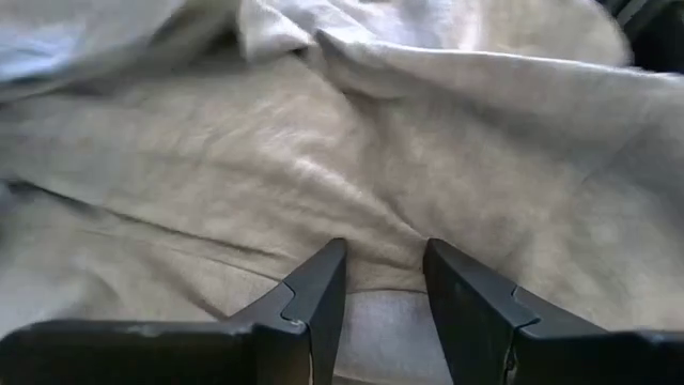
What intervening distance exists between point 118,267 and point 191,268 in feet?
0.08

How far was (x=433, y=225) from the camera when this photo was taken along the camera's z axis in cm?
10.4

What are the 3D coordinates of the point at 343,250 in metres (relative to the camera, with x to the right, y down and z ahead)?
(0.000, 0.015, 0.095)

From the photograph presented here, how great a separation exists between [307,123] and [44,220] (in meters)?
0.09

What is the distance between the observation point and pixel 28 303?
104mm

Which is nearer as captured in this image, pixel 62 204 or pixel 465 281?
pixel 465 281

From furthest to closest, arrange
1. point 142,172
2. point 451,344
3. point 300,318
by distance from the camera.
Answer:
point 142,172
point 451,344
point 300,318

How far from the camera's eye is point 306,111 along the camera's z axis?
109 millimetres

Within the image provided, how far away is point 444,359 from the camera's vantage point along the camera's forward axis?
98 mm

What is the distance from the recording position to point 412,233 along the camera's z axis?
0.10 metres

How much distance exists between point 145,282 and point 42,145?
2.37 inches

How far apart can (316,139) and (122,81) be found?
0.07 meters

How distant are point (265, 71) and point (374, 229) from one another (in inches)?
2.48

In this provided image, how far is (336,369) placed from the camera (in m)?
0.10

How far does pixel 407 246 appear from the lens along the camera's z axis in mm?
103

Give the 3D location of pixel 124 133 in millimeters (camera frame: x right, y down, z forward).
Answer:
(-71, -20, 111)

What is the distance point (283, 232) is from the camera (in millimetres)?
105

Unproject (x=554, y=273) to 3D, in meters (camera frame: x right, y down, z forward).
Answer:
(0.058, 0.021, 0.096)

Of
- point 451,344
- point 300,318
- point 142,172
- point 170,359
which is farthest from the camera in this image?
point 142,172

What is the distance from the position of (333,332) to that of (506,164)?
69mm

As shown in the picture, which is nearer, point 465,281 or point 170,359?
point 170,359

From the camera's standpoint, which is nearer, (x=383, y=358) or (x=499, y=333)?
(x=499, y=333)

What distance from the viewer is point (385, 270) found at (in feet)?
0.34
